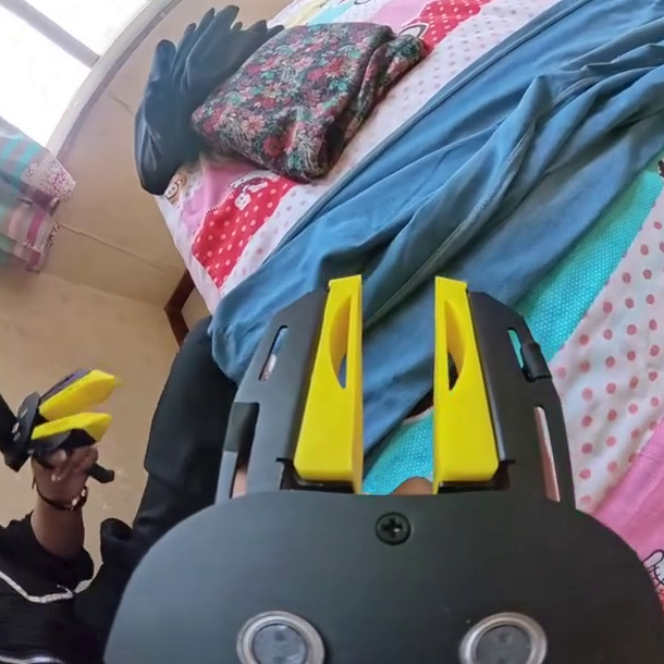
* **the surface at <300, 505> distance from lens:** 5.3 centimeters
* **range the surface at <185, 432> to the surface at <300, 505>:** 40.7 centimeters
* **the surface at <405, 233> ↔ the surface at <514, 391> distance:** 18.8 centimeters
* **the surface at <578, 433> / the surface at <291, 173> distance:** 40.0 centimeters
